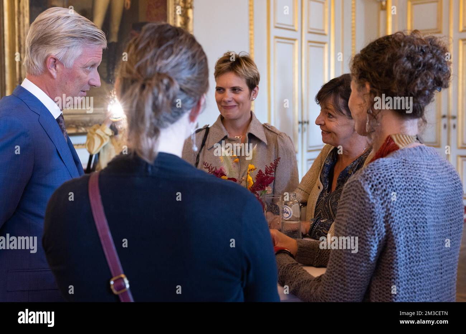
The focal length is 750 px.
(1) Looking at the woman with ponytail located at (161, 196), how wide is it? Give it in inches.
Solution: About 16.0 in
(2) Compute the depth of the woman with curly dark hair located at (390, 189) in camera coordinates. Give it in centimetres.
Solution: About 169.2 cm
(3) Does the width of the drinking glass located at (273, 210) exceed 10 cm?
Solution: No
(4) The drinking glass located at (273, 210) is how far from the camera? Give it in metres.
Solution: About 2.182 m
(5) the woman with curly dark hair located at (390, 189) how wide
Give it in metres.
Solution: About 0.455 m
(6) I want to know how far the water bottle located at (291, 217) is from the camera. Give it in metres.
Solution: About 2.241 m
